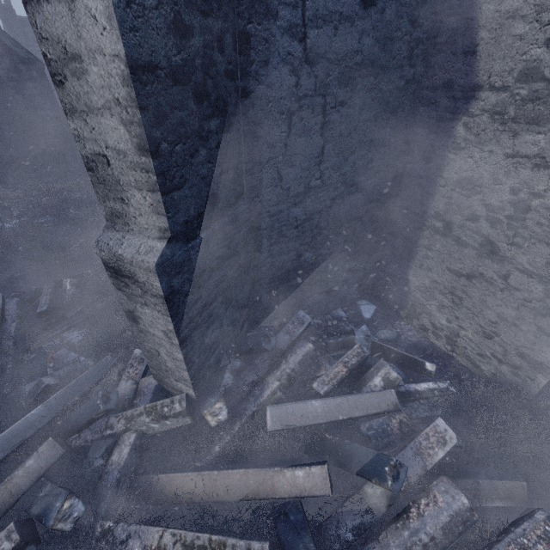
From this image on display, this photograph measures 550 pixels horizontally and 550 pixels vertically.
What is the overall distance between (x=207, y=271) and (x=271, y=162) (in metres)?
1.31

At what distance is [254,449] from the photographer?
273 centimetres

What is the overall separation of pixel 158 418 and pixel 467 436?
318 centimetres

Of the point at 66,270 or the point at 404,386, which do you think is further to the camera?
the point at 66,270

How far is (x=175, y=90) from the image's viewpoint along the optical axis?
1.70 meters

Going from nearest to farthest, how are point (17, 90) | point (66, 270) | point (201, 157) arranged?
1. point (201, 157)
2. point (66, 270)
3. point (17, 90)

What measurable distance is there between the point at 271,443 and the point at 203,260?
2053 mm

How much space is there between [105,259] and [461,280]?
405cm

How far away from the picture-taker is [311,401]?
2875mm

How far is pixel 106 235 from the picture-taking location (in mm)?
2055

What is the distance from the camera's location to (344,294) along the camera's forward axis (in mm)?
4652

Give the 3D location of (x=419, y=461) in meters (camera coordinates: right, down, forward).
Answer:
(1.28, 1.65, 2.43)

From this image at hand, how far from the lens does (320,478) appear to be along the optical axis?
2176mm

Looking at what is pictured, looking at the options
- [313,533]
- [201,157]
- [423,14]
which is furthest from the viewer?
[423,14]

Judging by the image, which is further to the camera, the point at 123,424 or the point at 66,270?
the point at 66,270

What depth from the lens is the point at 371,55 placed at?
2.79 metres

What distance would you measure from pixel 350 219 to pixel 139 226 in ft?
9.06

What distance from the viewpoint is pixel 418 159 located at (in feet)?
12.0

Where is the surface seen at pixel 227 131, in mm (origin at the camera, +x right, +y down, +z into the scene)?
(-405, -1215, 2336)

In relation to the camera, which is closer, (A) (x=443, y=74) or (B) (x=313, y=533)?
(B) (x=313, y=533)

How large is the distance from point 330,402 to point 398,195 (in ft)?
9.98

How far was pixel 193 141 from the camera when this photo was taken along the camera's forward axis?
1.95 meters

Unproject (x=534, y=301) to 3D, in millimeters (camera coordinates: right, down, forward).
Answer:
(2821, 284, 2984)
